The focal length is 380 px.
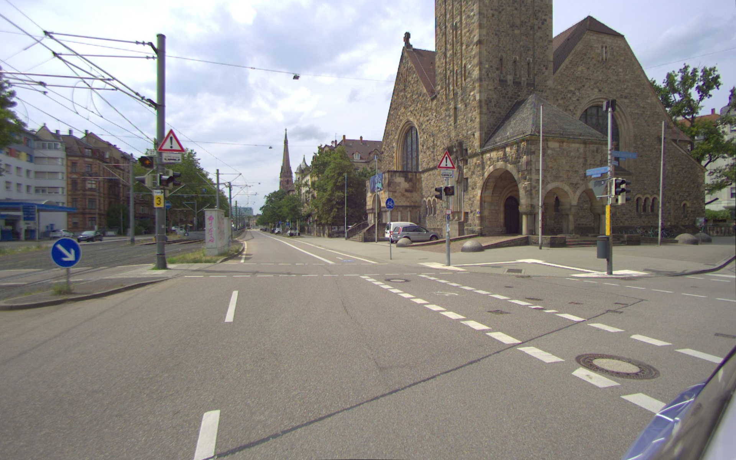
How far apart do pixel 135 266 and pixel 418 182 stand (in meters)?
29.4

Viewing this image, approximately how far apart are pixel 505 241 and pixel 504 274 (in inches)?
442

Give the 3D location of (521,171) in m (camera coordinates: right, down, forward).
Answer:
(10.68, -3.51, 25.59)

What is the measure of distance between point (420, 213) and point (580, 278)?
2717cm

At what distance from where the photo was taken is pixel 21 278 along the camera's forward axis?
1071 cm

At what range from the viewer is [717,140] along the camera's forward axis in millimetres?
52087

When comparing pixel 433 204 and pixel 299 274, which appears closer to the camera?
pixel 299 274

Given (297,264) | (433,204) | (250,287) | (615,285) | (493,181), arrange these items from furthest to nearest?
(433,204) > (493,181) > (297,264) > (615,285) > (250,287)

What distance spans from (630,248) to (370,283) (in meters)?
17.8

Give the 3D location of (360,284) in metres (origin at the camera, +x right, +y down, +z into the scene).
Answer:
(-0.07, 1.47, 9.84)

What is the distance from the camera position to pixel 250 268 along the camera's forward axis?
12944 mm

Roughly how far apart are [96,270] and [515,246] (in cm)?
2025

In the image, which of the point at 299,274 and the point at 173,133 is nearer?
the point at 299,274

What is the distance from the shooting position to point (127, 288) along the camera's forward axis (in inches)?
338

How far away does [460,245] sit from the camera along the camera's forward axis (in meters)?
24.9

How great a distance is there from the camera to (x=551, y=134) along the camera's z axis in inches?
944

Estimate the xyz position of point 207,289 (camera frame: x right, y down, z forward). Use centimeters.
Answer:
(-357, 141, 874)

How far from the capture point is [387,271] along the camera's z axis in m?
13.2

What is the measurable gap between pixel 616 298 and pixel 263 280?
8.36 metres

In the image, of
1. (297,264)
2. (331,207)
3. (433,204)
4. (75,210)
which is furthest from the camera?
(75,210)

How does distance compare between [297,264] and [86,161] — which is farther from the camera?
[86,161]

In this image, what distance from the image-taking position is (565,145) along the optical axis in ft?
80.2

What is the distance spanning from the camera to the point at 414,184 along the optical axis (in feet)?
127
